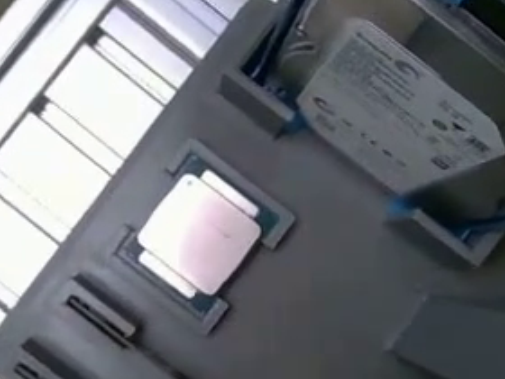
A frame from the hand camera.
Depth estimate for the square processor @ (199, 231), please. 0.303 meters
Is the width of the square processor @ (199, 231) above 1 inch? Yes
